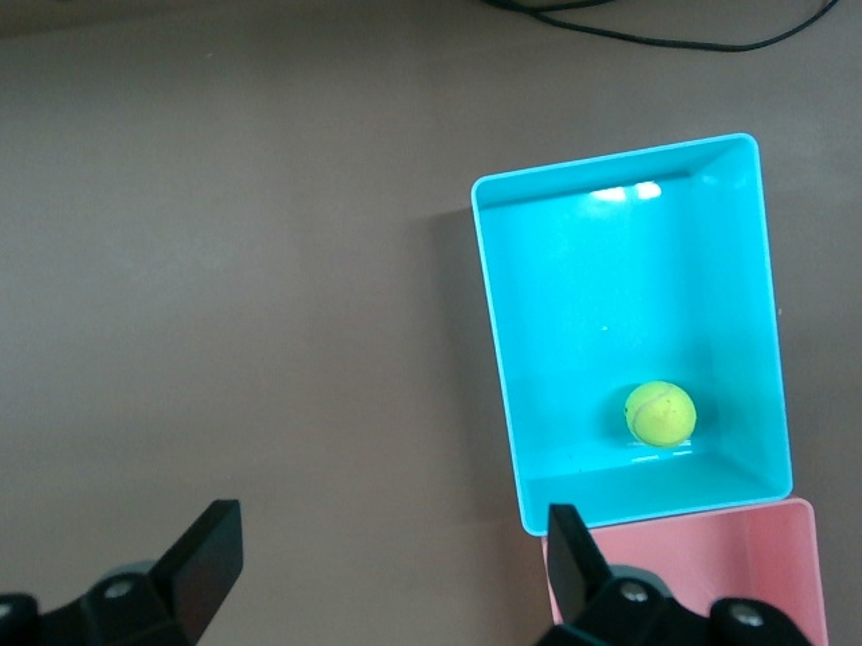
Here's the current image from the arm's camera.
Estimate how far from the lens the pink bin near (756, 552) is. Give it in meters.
Roughly 0.556 meters
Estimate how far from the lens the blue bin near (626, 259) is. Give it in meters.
Roughly 0.538 meters
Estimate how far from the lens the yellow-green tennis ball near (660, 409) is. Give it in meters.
Roughly 0.495 meters
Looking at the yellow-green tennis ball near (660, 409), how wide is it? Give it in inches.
Roughly 2.5 inches
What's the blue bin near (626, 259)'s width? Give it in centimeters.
Roughly 25.1 centimeters
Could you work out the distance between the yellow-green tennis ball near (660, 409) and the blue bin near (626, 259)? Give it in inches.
Roughly 6.1 inches
